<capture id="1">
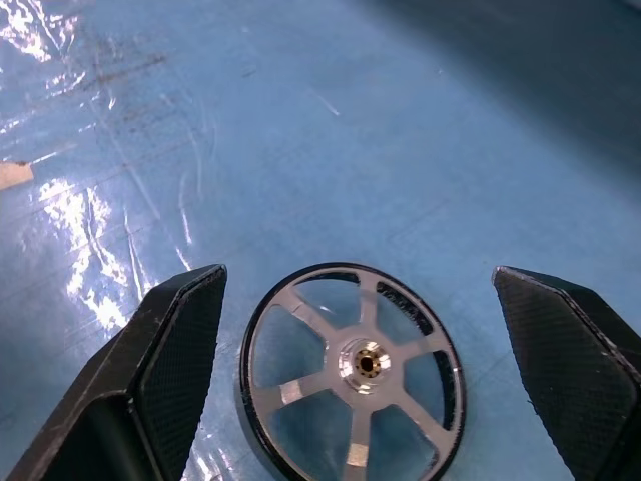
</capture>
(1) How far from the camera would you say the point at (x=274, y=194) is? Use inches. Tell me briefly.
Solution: About 8.1 in.
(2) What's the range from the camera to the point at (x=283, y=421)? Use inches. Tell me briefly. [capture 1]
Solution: 5.5 in or so.
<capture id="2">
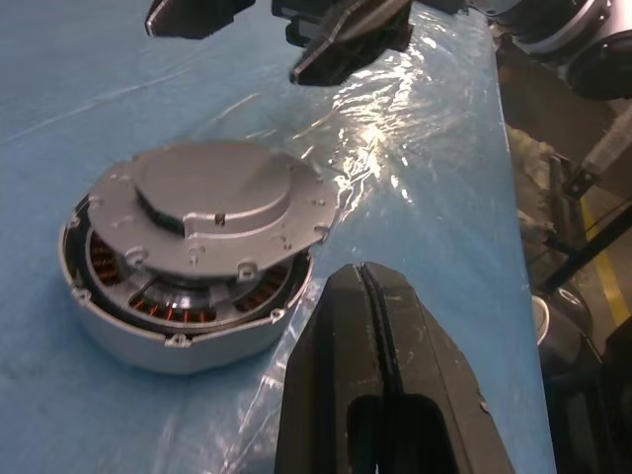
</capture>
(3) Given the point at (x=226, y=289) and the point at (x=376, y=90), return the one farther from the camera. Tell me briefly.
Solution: Probably the point at (x=376, y=90).
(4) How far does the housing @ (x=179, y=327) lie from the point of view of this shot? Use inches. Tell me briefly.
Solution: Roughly 4.7 in.
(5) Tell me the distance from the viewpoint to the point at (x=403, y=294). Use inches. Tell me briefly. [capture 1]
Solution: Roughly 6.0 in.
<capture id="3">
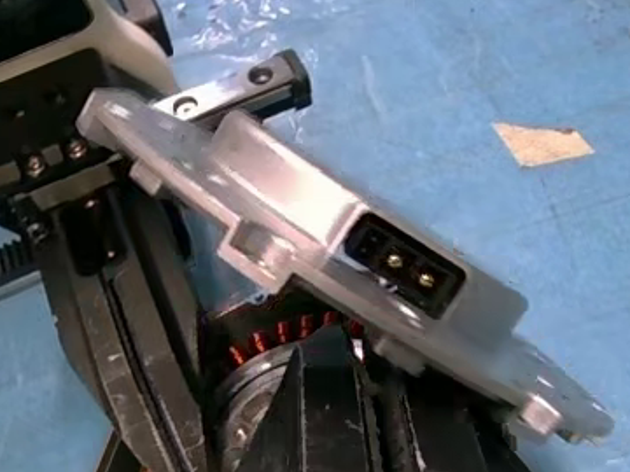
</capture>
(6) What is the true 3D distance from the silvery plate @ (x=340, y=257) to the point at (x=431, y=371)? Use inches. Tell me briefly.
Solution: 0.7 in
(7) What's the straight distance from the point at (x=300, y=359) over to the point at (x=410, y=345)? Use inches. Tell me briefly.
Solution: About 0.6 in apart.
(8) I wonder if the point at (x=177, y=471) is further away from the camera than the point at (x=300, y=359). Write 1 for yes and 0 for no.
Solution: 1
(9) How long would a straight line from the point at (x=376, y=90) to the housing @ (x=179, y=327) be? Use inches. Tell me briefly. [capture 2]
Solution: 13.0 in
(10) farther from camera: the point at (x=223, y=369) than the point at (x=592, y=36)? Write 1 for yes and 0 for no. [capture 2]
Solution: 0
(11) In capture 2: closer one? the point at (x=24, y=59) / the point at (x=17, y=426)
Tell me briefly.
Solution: Going with the point at (x=17, y=426).
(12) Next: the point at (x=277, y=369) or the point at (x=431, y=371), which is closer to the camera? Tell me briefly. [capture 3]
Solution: The point at (x=431, y=371) is nearer.
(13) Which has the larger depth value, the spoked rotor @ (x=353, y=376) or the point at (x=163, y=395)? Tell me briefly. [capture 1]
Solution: Looks like the spoked rotor @ (x=353, y=376).
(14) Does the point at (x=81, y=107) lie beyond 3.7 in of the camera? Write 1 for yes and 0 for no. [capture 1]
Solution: 1
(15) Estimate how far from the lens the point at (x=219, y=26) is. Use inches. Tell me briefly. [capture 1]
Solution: The point at (x=219, y=26) sits about 11.3 in away.
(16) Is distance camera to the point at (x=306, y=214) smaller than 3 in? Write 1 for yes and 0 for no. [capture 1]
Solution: 0
